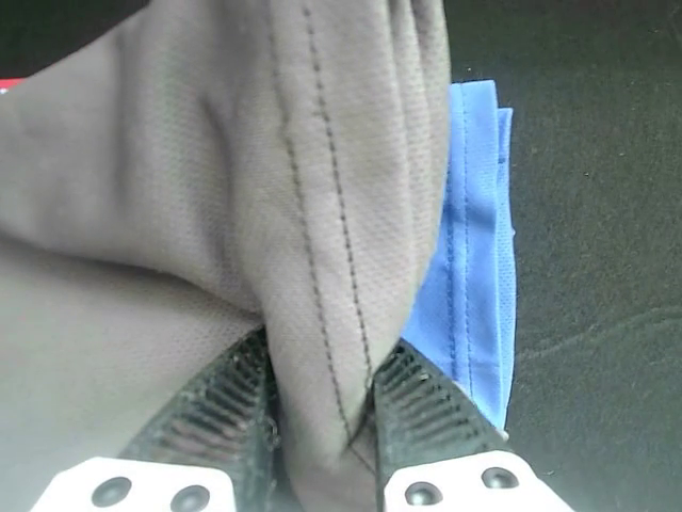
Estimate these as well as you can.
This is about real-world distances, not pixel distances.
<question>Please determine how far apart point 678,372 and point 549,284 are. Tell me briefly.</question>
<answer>Close to 3.2 in.</answer>
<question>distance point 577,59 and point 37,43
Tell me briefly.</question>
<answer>9.6 in</answer>
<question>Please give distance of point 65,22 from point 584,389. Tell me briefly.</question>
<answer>Estimated: 11.1 in.</answer>
